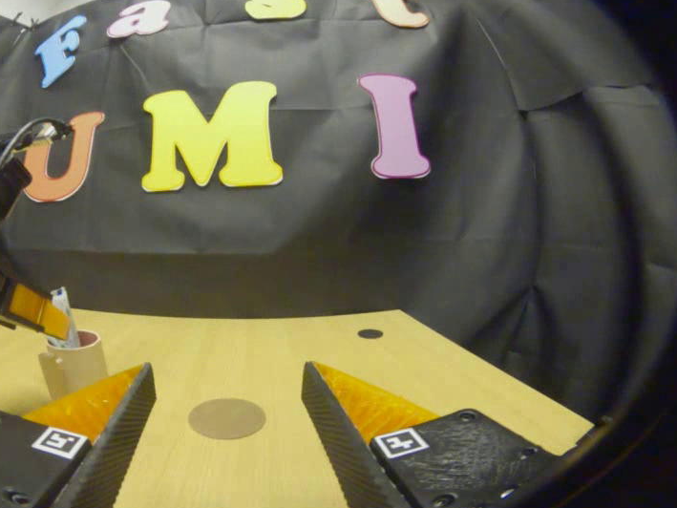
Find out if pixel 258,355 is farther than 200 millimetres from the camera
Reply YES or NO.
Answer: YES
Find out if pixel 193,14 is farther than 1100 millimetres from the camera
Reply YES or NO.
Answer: NO
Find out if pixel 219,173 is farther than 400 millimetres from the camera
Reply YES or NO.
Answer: YES
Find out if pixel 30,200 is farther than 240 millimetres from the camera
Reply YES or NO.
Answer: YES
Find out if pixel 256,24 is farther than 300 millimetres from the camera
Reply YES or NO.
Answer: YES
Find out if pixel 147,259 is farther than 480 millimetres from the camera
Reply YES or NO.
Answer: YES
